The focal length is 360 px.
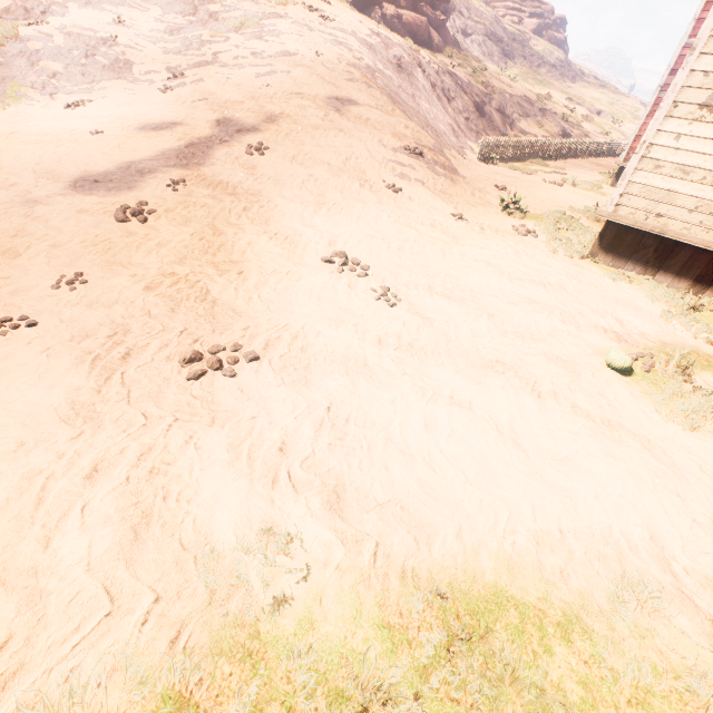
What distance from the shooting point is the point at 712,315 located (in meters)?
6.51

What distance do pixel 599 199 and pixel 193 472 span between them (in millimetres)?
16676

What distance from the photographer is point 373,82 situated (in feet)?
46.0

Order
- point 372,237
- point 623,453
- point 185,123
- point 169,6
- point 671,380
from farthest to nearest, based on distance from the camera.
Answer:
point 169,6
point 185,123
point 372,237
point 671,380
point 623,453

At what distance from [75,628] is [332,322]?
3.59 m

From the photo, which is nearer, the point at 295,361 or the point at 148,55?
the point at 295,361

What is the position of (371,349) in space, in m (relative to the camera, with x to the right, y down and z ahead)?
(0.18, -0.09, 4.38)

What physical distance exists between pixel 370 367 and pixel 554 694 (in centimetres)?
293

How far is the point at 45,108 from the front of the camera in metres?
11.2

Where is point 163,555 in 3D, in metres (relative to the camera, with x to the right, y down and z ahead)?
(-1.25, 1.28, 2.30)

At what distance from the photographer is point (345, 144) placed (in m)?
10.2

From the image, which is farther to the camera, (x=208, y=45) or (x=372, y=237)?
(x=208, y=45)

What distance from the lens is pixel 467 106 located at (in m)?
21.8

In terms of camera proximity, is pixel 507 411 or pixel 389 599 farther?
pixel 507 411

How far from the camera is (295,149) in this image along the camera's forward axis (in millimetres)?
9453

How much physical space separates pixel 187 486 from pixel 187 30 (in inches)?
749

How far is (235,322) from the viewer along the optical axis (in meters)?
4.36

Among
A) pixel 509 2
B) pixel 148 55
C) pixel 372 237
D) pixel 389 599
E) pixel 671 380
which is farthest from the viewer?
pixel 509 2

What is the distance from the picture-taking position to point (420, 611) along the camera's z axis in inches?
89.9

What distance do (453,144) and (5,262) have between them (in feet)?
57.3

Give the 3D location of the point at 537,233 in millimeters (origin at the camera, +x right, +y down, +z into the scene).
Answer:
(4650, -3162, 9156)

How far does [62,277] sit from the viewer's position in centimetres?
461

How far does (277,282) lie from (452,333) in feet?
8.61
